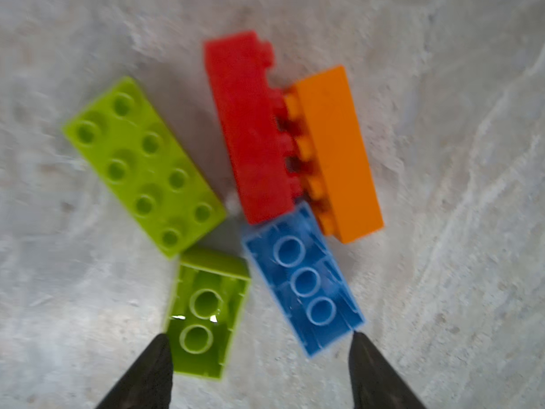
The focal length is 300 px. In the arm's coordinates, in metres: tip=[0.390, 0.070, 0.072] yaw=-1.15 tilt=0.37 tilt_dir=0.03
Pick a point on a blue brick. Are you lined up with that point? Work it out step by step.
Blue brick: pixel (285, 245)
Spot straight below the gripper: (246, 290)
Offset right in the picture: about 0.017 m
Offset up in the picture: about 0.016 m
Picture right, in the arm's axes = (cos(yaw), sin(yaw)) = (cos(-1.15), sin(-1.15)) = (0.408, -0.913)
Picture up, in the arm's axes = (-sin(yaw), cos(yaw)) = (0.913, 0.408)
Move = offset right * picture right + offset up * picture up = 0.017 * (0.408, -0.913) + 0.016 * (0.913, 0.408) = (0.022, -0.009) m
Goal = tip + move = (0.390, 0.070) + (0.022, -0.009) = (0.412, 0.061) m
Distance to move = sqrt(0.022^2 + (-0.009)^2) = 0.024 m
Lined up (within 0.02 m)? 0.024 >= 0.02, so no
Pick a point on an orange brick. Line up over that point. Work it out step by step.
Orange brick: pixel (320, 108)
Spot straight below the gripper: (246, 290)
Offset right in the picture: about 0.027 m
Offset up in the picture: about 0.071 m
Picture right, in the arm's axes = (cos(yaw), sin(yaw)) = (cos(-1.15), sin(-1.15)) = (0.408, -0.913)
Picture up, in the arm's axes = (-sin(yaw), cos(yaw)) = (0.913, 0.408)
Move = offset right * picture right + offset up * picture up = 0.027 * (0.408, -0.913) + 0.071 * (0.913, 0.408) = (0.076, 0.004) m
Goal = tip + move = (0.390, 0.070) + (0.076, 0.004) = (0.466, 0.074) m
Distance to move = sqrt(0.076^2 + 0.004^2) = 0.076 m
Lined up before the move (within 0.02 m)? 0.076 >= 0.02, so no
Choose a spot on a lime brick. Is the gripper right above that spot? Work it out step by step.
Lime brick: pixel (119, 132)
Spot straight below the gripper: (246, 290)
Offset right in the picture: about -0.050 m
Offset up in the picture: about 0.063 m
Picture right, in the arm's axes = (cos(yaw), sin(yaw)) = (cos(-1.15), sin(-1.15)) = (0.408, -0.913)
Picture up, in the arm's axes = (-sin(yaw), cos(yaw)) = (0.913, 0.408)
Move = offset right * picture right + offset up * picture up = -0.050 * (0.408, -0.913) + 0.063 * (0.913, 0.408) = (0.037, 0.071) m
Goal = tip + move = (0.390, 0.070) + (0.037, 0.071) = (0.427, 0.141) m
Distance to move = sqrt(0.037^2 + 0.071^2) = 0.080 m
Lined up (within 0.02 m)? 0.080 >= 0.02, so no
